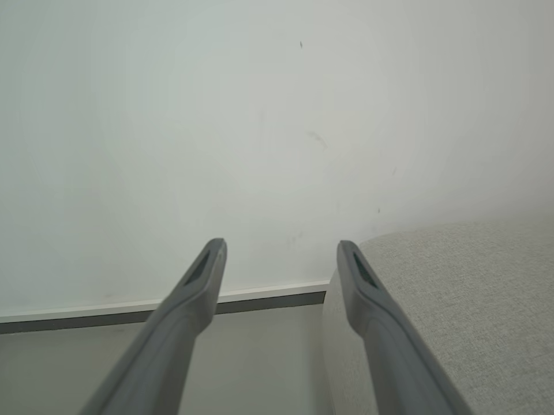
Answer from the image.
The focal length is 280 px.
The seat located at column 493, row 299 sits 23.9 centimetres from the camera.
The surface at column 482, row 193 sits 61.5 centimetres from the camera.
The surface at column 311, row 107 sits 54.0 centimetres from the camera.
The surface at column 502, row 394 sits 17.4 centimetres from the camera.
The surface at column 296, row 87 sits 52.6 centimetres from the camera.
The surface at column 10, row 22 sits 47.6 centimetres from the camera.
